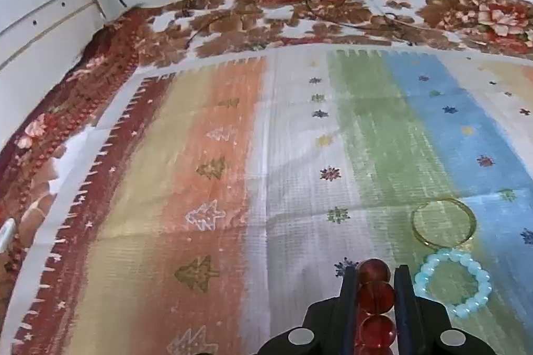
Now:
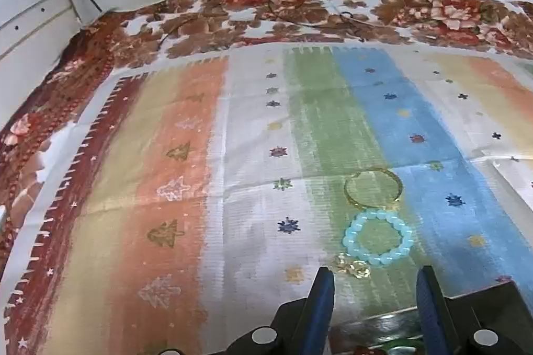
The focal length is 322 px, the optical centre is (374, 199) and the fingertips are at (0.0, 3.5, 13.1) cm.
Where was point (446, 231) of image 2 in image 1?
[524, 275]
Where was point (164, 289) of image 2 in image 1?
[198, 345]
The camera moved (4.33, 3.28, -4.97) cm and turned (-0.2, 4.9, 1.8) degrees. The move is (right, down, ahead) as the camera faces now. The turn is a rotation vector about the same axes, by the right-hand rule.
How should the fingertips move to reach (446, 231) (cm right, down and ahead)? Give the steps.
In image 1: (524, 275)
Lens distortion: too large to triangulate
Estimated depth ≈ 33.7 cm
Right of the camera ≈ 7.7 cm
Down from the camera ≈ 3.5 cm
From the fingertips = (right, down, depth) - fingertips = (7.7, 3.5, 33.7) - (0.0, 3.5, 13.1) = (7.7, 0.0, 20.6) cm
Between the fingers? no
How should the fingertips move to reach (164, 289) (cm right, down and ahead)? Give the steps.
In image 1: (198, 345)
Lens distortion: too large to triangulate
Estimated depth ≈ 23.7 cm
Right of the camera ≈ -19.0 cm
Down from the camera ≈ 8.2 cm
From the fingertips = (right, down, depth) - fingertips = (-19.0, 8.2, 23.7) - (0.0, 3.5, 13.1) = (-19.0, 4.7, 10.6) cm
Between the fingers? no
